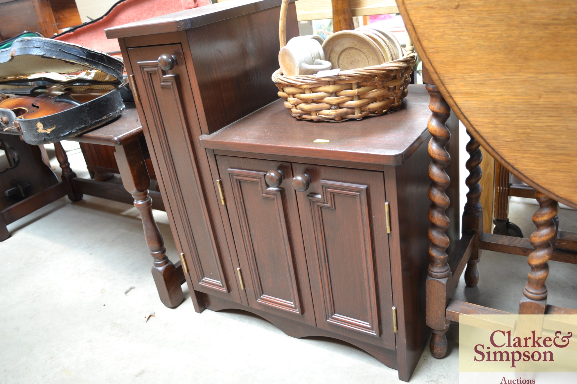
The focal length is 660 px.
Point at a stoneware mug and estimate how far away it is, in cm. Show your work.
Location: (302, 57)
Endpoints: (278, 57), (323, 56)
Size in pixels = sqrt((323 - 278)^2 + (57 - 56)^2) = 45 px
Actual size: about 11.6 cm
Distance = focal length * actual size / size in pixels = 660 * 11.6 / 45 = 170.1 cm
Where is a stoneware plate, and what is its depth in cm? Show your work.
Location: (351, 50)
Endpoints: (322, 46), (384, 56)
Size in pixels = sqrt((384 - 322)^2 + (56 - 46)^2) = 63 px
Actual size: about 16.3 cm
Distance = focal length * actual size / size in pixels = 660 * 16.3 / 63 = 170.8 cm
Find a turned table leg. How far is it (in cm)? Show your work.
Location: (438, 222)
Endpoints: (435, 86), (438, 358)
Size in pixels = sqrt((438 - 435)^2 + (358 - 86)^2) = 272 px
Actual size: about 67.3 cm
Distance = focal length * actual size / size in pixels = 660 * 67.3 / 272 = 163.3 cm
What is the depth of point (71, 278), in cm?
253.8
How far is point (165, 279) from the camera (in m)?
2.179
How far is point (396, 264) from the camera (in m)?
1.604
